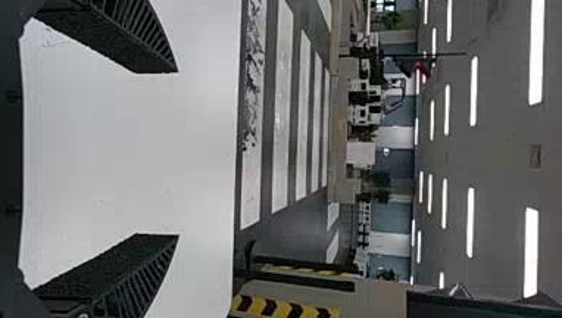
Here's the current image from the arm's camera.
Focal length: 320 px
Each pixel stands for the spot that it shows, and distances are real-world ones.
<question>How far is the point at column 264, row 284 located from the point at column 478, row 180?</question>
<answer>Roughly 4.51 m.</answer>
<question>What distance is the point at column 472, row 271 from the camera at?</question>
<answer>Around 5.49 m.</answer>
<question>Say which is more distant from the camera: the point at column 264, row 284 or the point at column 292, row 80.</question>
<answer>I think the point at column 292, row 80.</answer>
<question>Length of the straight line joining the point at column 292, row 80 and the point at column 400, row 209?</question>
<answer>Around 10.28 m.</answer>
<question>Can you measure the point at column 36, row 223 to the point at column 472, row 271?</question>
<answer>Roughly 6.59 m in a straight line.</answer>
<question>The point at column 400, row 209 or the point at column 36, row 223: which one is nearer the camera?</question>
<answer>The nearer one is the point at column 36, row 223.</answer>
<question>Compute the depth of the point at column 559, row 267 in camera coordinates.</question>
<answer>About 2.89 m.</answer>
